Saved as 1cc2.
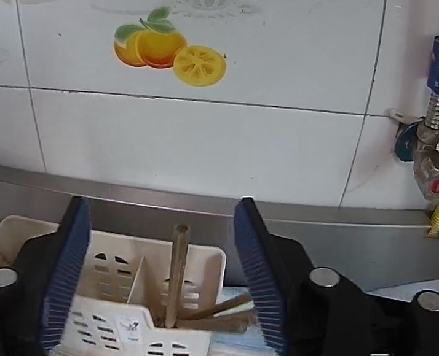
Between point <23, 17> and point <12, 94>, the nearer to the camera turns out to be point <23, 17>.
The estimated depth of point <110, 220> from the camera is 40.0 cm.
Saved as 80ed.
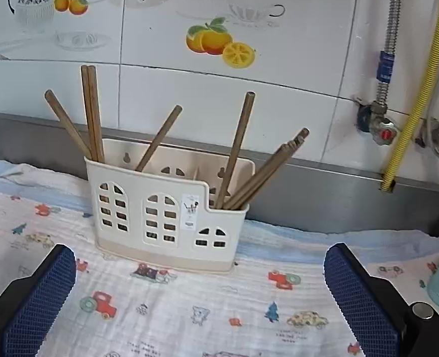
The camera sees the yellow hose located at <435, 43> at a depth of 31.9 cm.
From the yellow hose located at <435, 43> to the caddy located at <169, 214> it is 41.9 cm.
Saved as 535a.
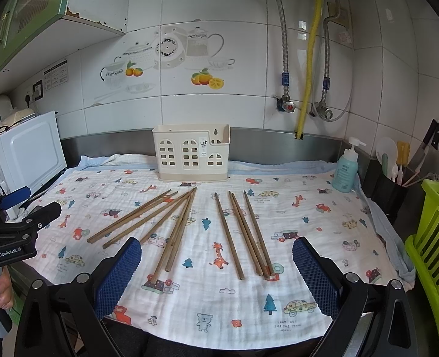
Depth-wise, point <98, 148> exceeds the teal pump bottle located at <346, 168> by 15.7 cm.
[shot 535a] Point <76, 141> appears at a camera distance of 58.0 cm.
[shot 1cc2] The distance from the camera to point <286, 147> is 35.5 cm.
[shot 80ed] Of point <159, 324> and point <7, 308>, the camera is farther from point <159, 324>.
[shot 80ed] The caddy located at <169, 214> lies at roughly 34.9 cm from the camera.
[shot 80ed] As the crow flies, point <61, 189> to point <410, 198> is 59.8 cm.
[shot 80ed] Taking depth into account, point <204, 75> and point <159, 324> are 33.5 cm apart.
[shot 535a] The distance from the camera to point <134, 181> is 49.4 cm.
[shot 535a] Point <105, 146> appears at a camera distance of 59.1 cm.
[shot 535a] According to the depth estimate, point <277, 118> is 56.6 cm from the camera.
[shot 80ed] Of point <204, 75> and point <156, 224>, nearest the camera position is point <156, 224>.
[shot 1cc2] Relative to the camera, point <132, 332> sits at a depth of 28.3 cm.
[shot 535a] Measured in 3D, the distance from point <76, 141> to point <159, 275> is 66.1 cm.
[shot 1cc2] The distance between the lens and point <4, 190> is 39.6 cm.
